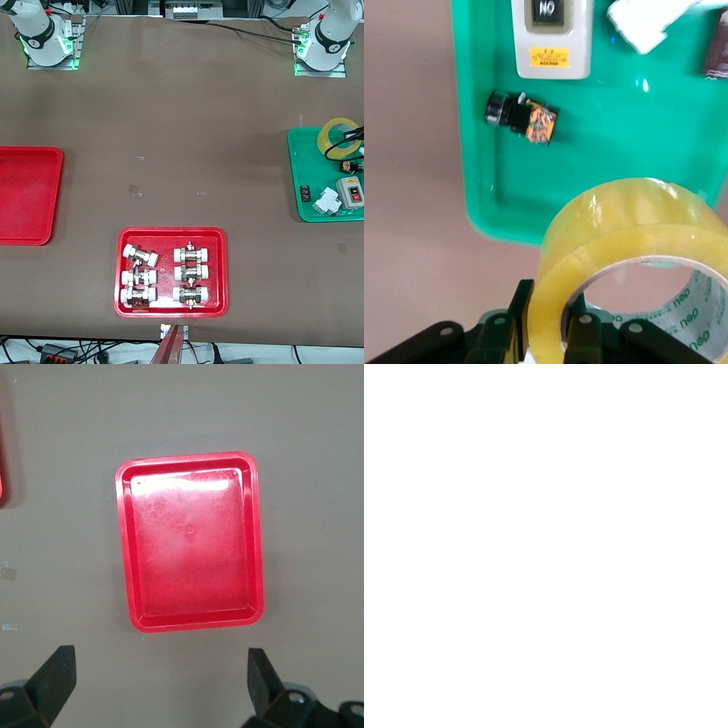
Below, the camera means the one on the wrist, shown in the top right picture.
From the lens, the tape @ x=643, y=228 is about 105mm away.
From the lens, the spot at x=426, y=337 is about 108mm away.
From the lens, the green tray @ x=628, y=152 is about 306mm away.
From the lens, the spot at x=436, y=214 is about 397mm away.
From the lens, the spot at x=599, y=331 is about 107mm away.
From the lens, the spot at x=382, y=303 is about 515mm away.
